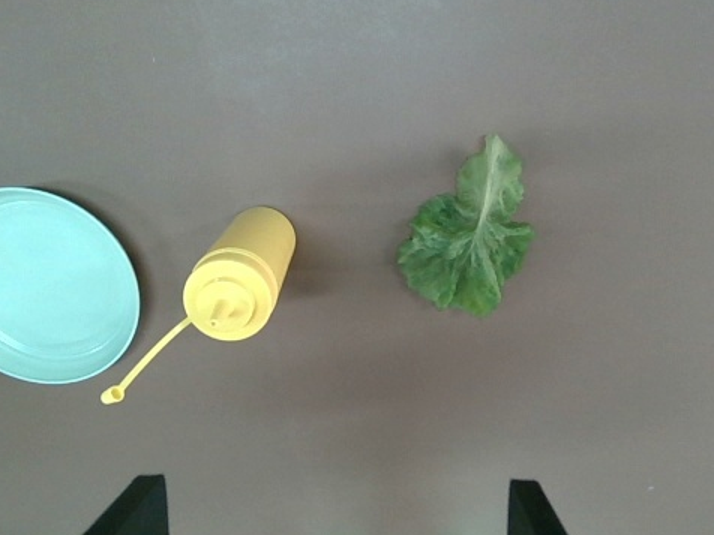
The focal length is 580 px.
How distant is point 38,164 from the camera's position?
545mm

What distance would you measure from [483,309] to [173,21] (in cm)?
37.9

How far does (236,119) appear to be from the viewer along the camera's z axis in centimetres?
52.6

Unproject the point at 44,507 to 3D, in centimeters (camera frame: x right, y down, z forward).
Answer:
(-35.9, 27.6, 67.0)

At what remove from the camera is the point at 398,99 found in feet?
1.694

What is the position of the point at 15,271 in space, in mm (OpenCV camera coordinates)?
(-330, 5, 572)

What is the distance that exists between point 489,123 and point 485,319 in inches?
7.59

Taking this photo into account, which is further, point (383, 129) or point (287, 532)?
point (287, 532)

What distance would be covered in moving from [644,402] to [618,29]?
1.243ft

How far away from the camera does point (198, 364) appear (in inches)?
23.89

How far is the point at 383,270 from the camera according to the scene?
0.568 meters

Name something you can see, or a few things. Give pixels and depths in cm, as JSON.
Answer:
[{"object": "yellow squeeze bottle", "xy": [242, 273], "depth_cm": 40.1}, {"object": "green lettuce leaf", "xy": [471, 240], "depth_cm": 53.8}, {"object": "mint-green plate", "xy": [30, 283], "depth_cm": 57.6}]

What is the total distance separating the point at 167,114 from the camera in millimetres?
527

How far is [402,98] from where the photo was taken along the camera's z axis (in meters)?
0.516

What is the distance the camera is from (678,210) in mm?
540

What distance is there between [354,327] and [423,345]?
0.240 feet

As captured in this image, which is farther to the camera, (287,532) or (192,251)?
(287,532)

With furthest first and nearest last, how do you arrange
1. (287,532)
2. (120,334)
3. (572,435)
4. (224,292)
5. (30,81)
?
(287,532), (572,435), (120,334), (30,81), (224,292)
